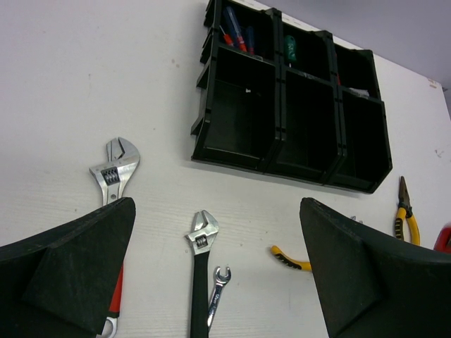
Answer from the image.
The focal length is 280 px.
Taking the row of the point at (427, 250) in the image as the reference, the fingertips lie above it.
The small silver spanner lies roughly 0.275 m from the fingertips.
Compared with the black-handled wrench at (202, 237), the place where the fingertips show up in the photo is higher.
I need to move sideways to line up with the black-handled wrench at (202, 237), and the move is 0.029 m left.
